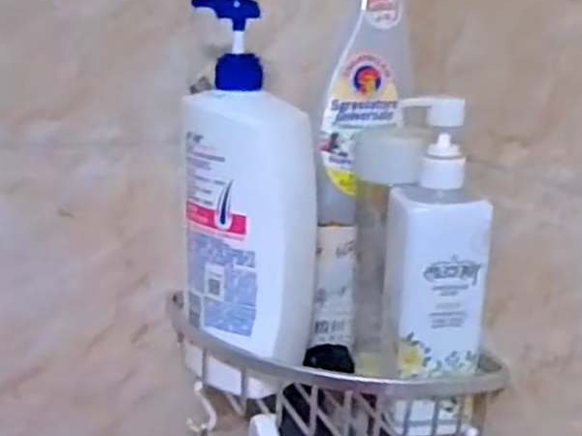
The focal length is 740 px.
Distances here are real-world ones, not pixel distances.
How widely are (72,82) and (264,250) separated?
19.7 centimetres

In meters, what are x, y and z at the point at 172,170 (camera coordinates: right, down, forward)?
(-0.098, -0.039, 0.612)

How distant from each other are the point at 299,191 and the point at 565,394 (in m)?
0.225

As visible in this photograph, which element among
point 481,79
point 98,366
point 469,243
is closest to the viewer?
point 469,243

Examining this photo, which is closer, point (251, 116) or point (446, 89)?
point (251, 116)

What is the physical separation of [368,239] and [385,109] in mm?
112

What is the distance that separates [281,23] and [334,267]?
20.4cm

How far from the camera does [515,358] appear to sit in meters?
0.525

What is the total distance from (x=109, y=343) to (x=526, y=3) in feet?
1.361

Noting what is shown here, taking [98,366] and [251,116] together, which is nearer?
[251,116]

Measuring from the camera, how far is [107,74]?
574 mm

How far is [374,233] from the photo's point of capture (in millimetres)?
554

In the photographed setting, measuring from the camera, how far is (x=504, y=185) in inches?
20.94

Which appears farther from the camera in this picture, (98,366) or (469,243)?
(98,366)

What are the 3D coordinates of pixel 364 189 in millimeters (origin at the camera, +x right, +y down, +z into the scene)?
(54, -21, 551)

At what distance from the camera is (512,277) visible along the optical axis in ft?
1.727

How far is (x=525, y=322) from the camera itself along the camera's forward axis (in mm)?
516

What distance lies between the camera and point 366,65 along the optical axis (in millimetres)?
600

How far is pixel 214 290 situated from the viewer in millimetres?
552

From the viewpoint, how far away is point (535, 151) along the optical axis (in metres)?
0.497

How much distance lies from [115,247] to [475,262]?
0.293m

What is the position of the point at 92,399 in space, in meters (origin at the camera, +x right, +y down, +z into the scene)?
(-0.172, 0.158, 0.625)

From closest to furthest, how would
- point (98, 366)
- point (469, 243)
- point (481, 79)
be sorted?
point (469, 243), point (481, 79), point (98, 366)
